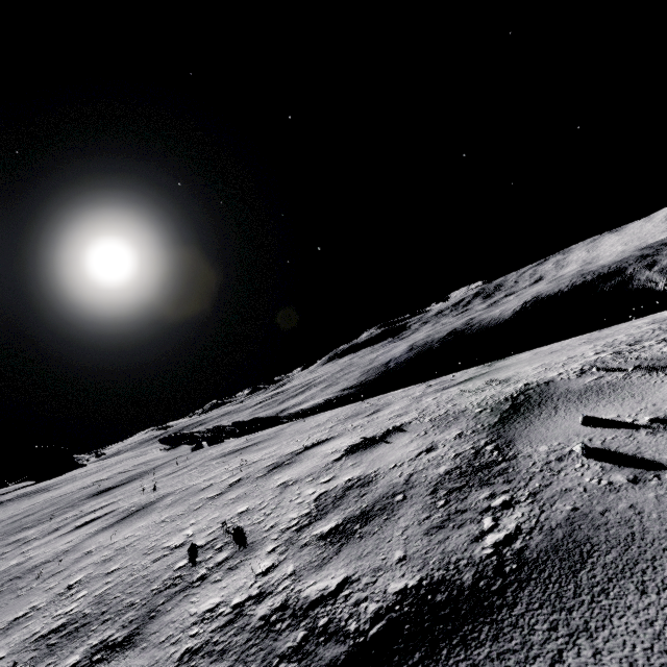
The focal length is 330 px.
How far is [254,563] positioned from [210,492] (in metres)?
1.97

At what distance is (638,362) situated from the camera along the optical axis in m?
2.08

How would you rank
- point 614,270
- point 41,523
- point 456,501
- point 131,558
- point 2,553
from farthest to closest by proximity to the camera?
1. point 614,270
2. point 41,523
3. point 2,553
4. point 131,558
5. point 456,501

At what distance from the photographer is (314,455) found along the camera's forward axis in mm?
3029

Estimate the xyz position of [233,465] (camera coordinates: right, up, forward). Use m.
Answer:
(-1.37, -1.81, 4.58)

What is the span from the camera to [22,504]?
1695cm

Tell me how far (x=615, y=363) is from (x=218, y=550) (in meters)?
2.75

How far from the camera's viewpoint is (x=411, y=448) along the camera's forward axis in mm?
2207

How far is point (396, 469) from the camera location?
1.96m

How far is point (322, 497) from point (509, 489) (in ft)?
3.56

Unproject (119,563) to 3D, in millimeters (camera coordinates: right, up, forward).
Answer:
(-1483, -1591, 2309)

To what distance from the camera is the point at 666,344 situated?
2.24 meters

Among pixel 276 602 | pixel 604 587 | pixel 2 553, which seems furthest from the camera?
pixel 2 553

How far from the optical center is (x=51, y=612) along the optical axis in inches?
76.7

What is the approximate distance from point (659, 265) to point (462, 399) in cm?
8618

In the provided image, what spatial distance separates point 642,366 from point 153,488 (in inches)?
241

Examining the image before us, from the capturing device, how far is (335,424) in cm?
515

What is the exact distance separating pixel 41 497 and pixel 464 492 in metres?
23.1

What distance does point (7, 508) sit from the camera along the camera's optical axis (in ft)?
61.6

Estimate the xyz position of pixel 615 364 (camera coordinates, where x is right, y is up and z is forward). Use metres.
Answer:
(1.87, -0.20, 2.21)

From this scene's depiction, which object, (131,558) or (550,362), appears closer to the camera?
(131,558)

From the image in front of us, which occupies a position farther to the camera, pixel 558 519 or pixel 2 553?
pixel 2 553

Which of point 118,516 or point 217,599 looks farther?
point 118,516
